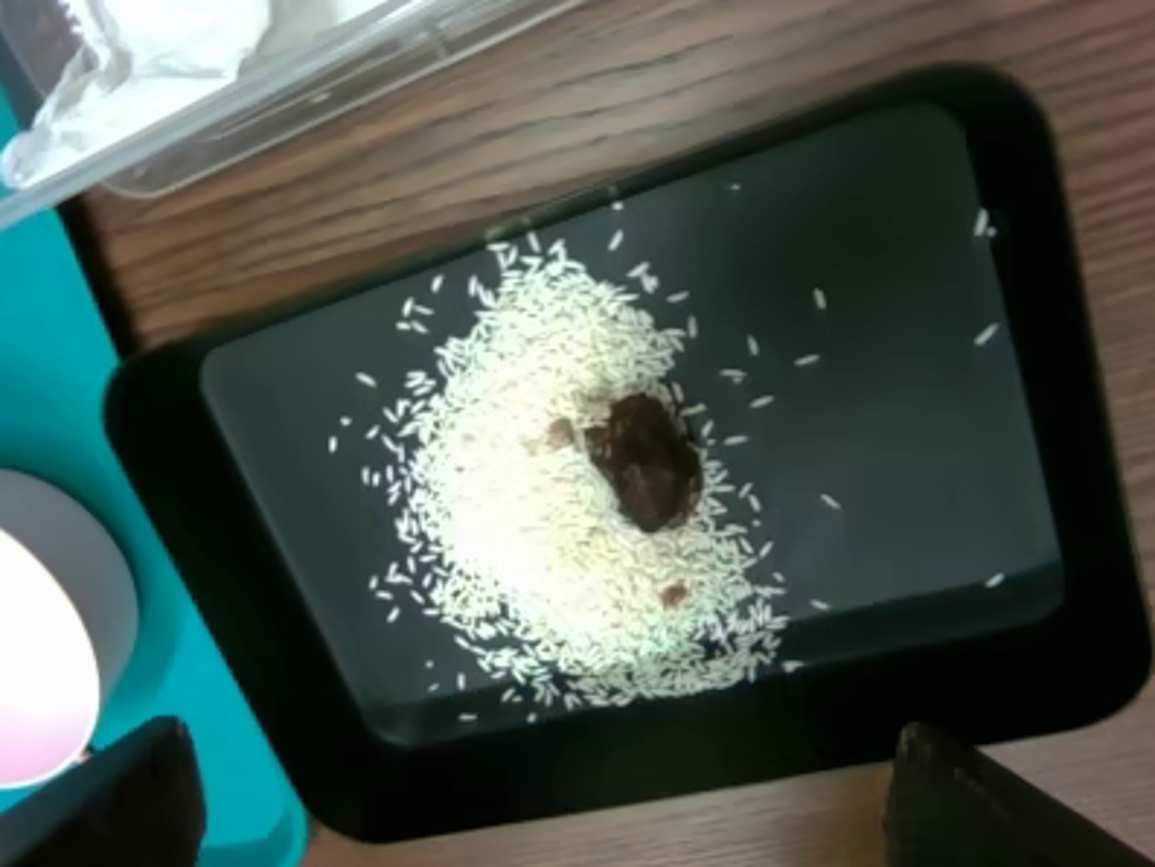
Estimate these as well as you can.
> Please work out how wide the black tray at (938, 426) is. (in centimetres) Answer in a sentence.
The real-world width of the black tray at (938, 426) is close to 19.0 cm.
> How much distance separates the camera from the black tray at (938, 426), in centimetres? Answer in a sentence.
The range from the camera to the black tray at (938, 426) is 27.9 cm.
